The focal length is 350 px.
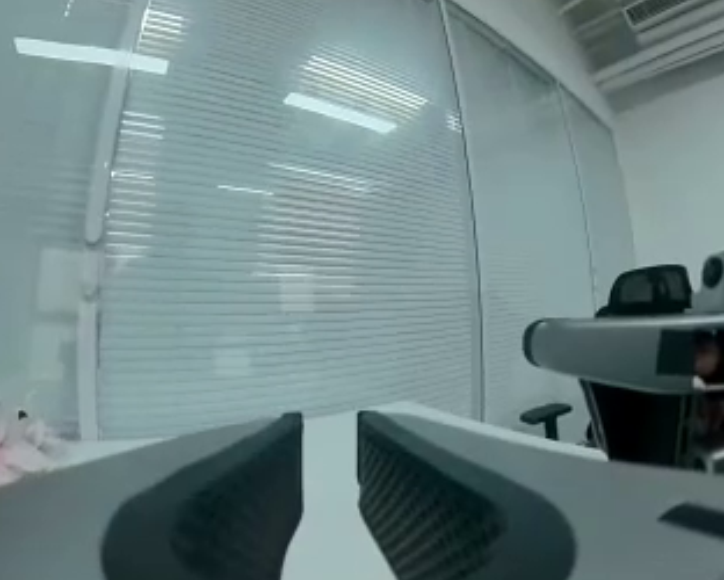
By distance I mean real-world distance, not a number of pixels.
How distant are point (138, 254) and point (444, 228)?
854 millimetres

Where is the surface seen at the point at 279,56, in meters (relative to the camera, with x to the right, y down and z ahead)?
(-0.208, -0.610, 0.773)

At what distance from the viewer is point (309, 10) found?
2.729 ft

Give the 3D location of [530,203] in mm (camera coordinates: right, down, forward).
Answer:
(724, -355, 1401)

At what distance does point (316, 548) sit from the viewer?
1.138ft

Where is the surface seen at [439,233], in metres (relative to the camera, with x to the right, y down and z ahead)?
(0.242, -0.173, 1.064)

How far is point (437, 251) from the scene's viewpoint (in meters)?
1.052

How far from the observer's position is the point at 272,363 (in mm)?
748

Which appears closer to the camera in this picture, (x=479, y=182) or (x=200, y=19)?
(x=200, y=19)

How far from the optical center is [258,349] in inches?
28.78

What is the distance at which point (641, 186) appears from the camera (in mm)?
2326

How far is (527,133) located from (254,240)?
1396 millimetres

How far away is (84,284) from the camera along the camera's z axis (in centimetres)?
52.1

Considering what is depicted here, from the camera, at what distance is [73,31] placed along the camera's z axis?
1.539ft

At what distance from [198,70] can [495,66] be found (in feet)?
4.433

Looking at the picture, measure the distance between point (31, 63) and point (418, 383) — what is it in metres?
1.217

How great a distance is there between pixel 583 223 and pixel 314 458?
1.852 meters

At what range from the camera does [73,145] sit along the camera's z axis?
501 mm

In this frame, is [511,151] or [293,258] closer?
[293,258]

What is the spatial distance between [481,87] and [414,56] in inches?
15.17

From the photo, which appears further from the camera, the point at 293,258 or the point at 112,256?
the point at 293,258

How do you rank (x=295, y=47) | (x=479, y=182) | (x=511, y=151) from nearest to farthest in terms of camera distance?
(x=295, y=47) < (x=479, y=182) < (x=511, y=151)

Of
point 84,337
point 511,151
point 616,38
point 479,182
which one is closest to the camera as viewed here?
point 84,337
